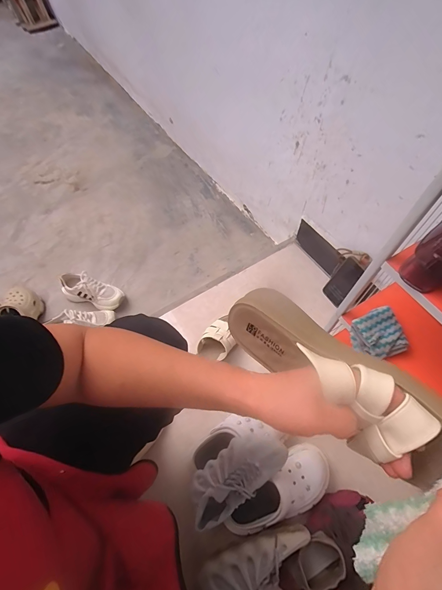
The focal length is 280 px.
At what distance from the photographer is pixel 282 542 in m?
0.530

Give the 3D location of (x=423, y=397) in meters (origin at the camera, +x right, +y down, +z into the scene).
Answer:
(0.163, 0.082, 0.228)

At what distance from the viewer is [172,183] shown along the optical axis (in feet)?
4.605

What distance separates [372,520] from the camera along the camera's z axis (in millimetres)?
218

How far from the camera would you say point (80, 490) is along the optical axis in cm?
35.8

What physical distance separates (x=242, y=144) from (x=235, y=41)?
32.6 centimetres

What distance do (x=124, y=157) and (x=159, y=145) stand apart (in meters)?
0.227

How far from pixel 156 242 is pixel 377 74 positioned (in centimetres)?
93.7

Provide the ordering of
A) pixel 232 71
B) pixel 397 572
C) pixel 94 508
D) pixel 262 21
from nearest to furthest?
pixel 397 572 → pixel 94 508 → pixel 262 21 → pixel 232 71

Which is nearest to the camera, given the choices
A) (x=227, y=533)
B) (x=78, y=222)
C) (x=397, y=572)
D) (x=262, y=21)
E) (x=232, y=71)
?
(x=397, y=572)

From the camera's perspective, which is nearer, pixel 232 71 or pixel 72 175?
pixel 232 71

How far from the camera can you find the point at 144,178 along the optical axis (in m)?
1.444

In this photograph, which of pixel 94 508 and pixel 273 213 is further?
pixel 273 213

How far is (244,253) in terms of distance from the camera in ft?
4.004

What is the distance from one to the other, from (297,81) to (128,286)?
2.829 feet

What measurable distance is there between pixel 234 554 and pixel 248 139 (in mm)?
1221

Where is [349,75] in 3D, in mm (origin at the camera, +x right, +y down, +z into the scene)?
(272, -463, 601)

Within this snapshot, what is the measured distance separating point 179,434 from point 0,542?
568mm

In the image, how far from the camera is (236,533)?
606mm

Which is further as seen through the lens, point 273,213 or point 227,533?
point 273,213

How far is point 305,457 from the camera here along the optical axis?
0.637 m

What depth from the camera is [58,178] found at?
1452 mm

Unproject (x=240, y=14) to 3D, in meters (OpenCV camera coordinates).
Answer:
(0.064, -0.904, 0.916)
